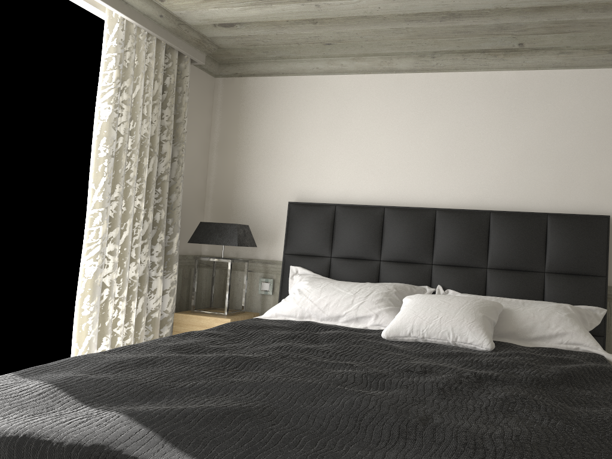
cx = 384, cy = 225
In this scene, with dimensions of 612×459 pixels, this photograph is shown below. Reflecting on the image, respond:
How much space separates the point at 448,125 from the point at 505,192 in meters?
0.68

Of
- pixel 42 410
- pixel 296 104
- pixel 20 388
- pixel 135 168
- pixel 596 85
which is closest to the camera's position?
pixel 42 410

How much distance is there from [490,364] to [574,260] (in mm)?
1503

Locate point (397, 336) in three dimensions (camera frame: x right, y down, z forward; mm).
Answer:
(75, 624, 2948)

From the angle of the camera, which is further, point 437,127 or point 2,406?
point 437,127

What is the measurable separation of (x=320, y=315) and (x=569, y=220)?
184 cm

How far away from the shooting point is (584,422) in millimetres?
1662

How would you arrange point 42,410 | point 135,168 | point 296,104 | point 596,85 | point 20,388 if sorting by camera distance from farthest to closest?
1. point 296,104
2. point 596,85
3. point 135,168
4. point 20,388
5. point 42,410

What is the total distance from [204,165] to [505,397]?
346 cm

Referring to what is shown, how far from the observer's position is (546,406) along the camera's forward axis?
178cm

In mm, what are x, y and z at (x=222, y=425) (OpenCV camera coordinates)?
(-440, 543, 1420)

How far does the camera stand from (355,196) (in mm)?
4164

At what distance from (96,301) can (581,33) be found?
11.6 feet

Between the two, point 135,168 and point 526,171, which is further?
point 526,171

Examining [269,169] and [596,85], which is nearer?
[596,85]

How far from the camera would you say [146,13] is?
3.39m

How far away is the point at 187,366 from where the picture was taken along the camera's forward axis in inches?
79.8

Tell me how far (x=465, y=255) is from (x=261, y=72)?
2293 millimetres

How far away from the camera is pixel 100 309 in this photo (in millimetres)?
3351

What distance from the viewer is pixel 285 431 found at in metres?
1.44

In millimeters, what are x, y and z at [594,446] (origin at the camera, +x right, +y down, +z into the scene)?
(585, 616, 1455)

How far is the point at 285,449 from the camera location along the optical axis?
1.31 metres

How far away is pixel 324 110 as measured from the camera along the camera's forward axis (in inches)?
168
